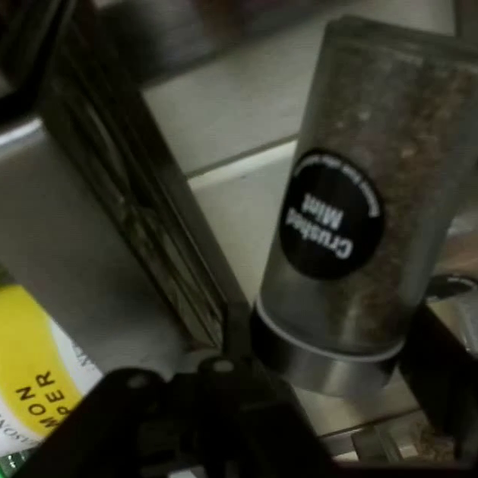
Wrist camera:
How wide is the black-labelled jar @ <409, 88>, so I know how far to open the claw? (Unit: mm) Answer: I'd estimate 39 millimeters.
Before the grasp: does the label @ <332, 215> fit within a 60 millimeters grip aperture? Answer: Yes
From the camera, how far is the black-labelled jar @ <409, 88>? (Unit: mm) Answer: It's about 113 millimeters away.
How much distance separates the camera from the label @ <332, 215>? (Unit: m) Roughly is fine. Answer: Estimated at 0.13 meters.
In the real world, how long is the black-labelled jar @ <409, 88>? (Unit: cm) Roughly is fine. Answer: That's around 9 centimeters.
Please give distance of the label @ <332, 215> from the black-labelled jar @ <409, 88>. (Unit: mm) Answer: Around 31 millimeters.
